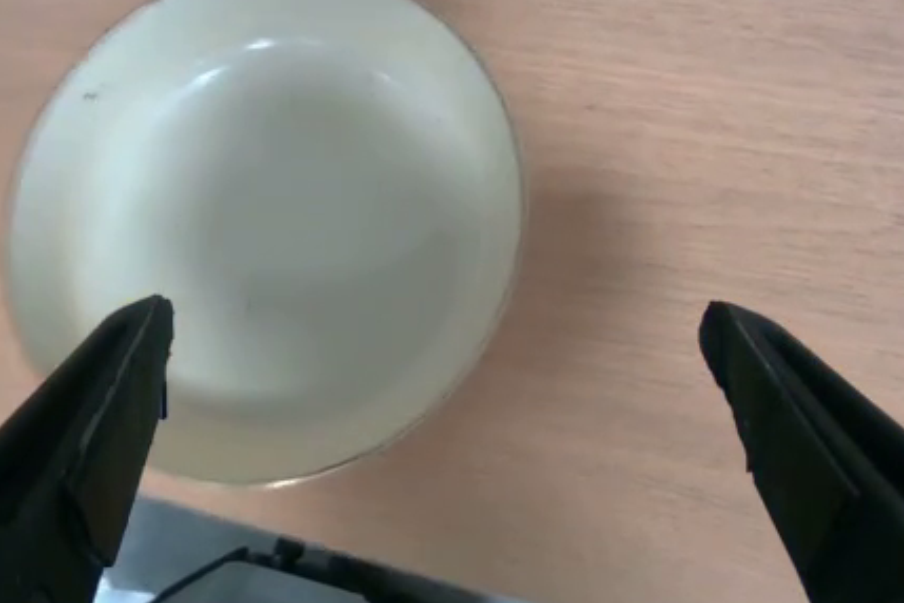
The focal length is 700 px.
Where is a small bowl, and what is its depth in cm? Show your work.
Location: (266, 214)
Endpoints: (81, 62), (459, 382)
Apparent size = sqrt((459 - 81)^2 + (382 - 62)^2) = 495 px
Actual size: about 14.3 cm
Depth = focal length * actual size / apparent size = 700 * 14.3 / 495 = 20.2 cm
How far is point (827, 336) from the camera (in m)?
0.176
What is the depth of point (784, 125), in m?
0.193
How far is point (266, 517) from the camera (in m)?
0.181
